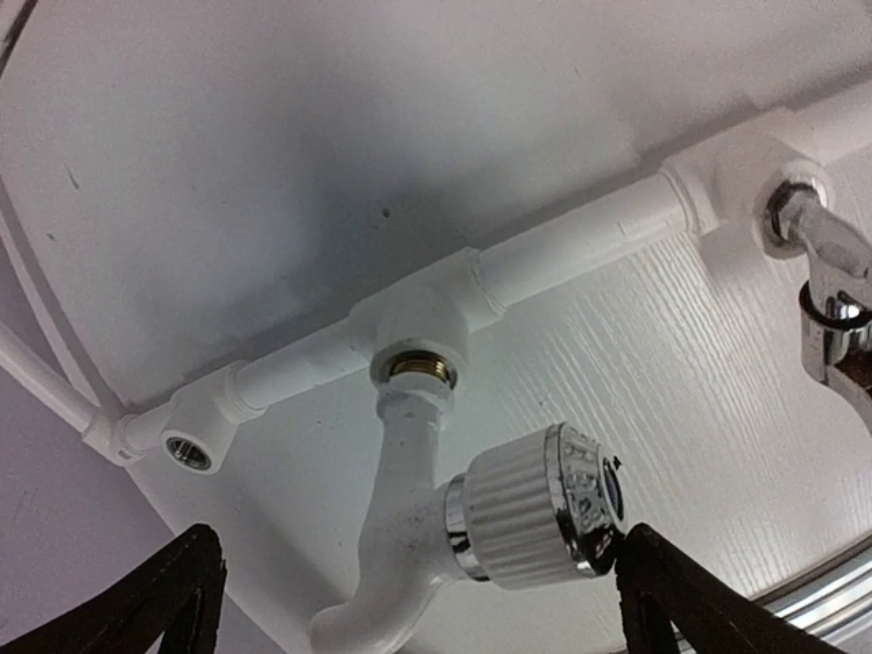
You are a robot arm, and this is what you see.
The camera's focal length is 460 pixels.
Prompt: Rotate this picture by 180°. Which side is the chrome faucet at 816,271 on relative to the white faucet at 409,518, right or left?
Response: left

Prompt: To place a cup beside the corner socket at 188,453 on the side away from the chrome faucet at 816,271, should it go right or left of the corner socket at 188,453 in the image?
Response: left

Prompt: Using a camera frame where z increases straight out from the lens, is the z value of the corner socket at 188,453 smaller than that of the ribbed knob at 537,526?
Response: no

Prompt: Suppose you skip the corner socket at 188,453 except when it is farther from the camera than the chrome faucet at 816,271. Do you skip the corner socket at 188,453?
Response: no

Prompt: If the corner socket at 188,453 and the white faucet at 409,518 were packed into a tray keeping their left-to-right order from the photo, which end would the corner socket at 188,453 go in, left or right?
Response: left

